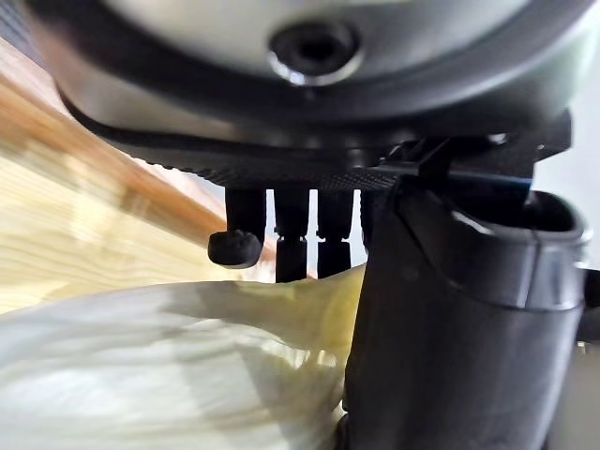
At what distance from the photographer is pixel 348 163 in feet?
0.201

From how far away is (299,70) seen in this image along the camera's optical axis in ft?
0.139

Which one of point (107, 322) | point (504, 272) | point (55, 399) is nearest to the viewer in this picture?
point (504, 272)

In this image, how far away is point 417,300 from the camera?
1.95 inches

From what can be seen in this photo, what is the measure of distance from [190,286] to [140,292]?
2.9cm

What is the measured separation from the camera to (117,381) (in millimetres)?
114

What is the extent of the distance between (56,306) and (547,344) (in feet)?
0.631

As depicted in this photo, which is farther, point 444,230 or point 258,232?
point 258,232

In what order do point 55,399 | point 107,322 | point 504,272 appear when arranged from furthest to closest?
1. point 107,322
2. point 55,399
3. point 504,272

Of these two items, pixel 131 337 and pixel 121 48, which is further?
pixel 131 337

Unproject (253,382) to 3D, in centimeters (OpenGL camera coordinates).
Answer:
(-2.3, -5.5, -10.8)

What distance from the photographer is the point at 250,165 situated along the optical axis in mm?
64

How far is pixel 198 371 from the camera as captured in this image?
115 millimetres

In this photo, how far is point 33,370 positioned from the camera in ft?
0.370

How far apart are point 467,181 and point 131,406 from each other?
13.6 cm

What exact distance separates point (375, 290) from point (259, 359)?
7.2 centimetres

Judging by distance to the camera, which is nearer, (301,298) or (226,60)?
(226,60)

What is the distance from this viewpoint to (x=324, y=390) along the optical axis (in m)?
0.098

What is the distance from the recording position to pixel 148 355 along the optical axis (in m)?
0.120

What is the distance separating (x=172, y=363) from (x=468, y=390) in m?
0.115

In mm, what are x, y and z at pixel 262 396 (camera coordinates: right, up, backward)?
(-19, -58, -105)

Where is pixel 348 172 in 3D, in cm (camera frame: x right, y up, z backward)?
(0.9, 1.7, -6.9)

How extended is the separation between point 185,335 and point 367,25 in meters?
0.131
